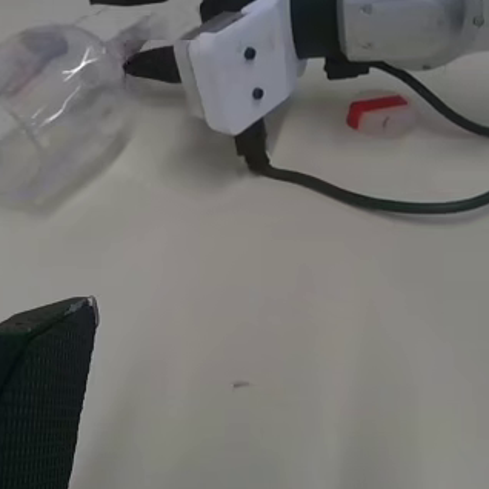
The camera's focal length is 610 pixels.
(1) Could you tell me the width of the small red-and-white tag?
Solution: 0.024 m
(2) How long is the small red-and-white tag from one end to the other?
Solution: 0.040 m
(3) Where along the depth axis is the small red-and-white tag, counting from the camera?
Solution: 0.348 m
